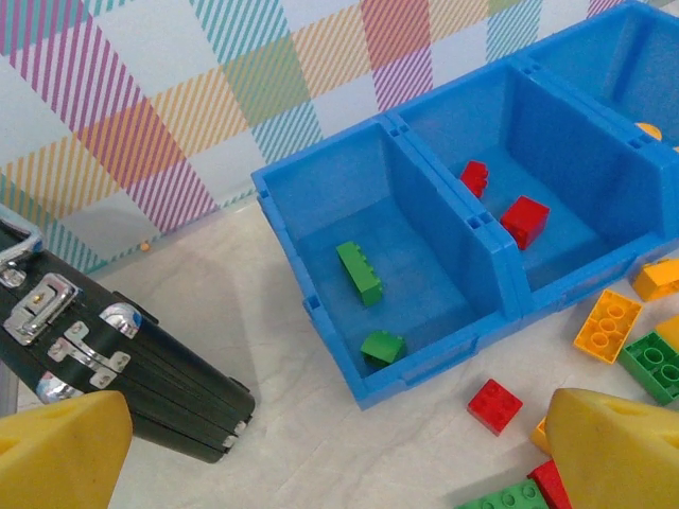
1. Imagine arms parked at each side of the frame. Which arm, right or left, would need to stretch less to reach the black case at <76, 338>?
left
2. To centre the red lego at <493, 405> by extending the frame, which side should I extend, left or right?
right
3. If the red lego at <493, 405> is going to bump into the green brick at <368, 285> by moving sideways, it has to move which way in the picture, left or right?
left
